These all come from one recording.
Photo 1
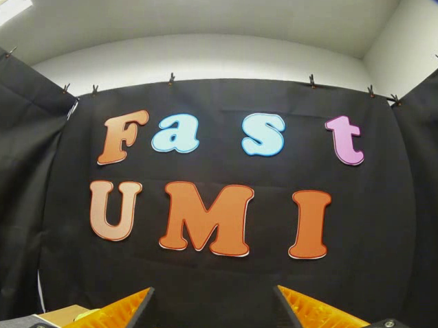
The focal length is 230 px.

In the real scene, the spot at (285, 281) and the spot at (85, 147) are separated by 127 cm, point to point.
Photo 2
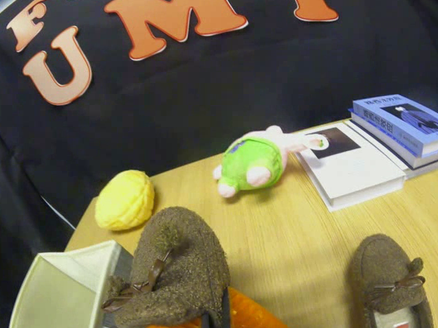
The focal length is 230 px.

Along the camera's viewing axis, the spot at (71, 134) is 71 cm out.
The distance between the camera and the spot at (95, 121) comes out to 69 cm.
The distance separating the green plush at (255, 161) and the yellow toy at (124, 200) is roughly 29 cm.
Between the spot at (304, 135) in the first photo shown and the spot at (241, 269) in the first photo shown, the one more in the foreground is the spot at (241, 269) in the first photo shown.
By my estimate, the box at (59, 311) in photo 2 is 20 cm from the camera.
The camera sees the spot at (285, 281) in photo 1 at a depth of 73 cm.
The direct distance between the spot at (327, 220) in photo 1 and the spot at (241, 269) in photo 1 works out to 42 cm.
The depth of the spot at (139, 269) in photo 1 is 80 cm.
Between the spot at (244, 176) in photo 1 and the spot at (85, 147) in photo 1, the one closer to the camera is the spot at (244, 176) in photo 1.
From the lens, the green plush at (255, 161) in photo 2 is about 38 cm away.
